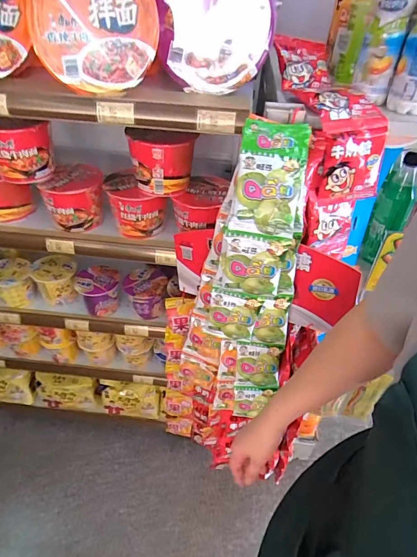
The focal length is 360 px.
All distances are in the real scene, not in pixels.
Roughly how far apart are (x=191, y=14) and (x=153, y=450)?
4.455ft

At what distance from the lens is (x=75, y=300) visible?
984 millimetres

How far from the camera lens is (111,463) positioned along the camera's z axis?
1.341m

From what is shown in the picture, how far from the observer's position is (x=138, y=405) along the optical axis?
1.230 meters

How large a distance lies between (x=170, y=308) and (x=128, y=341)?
24.4cm

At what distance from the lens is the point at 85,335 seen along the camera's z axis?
978 millimetres

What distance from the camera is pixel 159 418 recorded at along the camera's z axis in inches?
50.24

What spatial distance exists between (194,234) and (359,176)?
304 millimetres

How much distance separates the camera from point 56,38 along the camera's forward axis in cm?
54.8

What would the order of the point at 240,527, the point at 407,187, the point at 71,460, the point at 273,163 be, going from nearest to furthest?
1. the point at 273,163
2. the point at 407,187
3. the point at 240,527
4. the point at 71,460

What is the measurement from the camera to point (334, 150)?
540mm

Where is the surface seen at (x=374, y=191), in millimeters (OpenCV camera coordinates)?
(276, -145, 602)

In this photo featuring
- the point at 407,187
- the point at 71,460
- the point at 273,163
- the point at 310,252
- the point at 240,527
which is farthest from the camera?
the point at 71,460

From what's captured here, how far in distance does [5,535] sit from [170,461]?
1.830 ft

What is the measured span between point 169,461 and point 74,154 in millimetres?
1113

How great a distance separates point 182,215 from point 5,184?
0.375m

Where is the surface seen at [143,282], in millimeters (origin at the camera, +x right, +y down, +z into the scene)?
(-160, 9, 893)

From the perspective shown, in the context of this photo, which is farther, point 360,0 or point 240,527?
point 240,527

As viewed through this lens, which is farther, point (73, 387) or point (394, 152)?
point (73, 387)

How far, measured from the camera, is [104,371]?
1.103 meters

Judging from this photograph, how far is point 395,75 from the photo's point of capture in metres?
0.557

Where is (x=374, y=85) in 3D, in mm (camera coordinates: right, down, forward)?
(264, -306, 576)
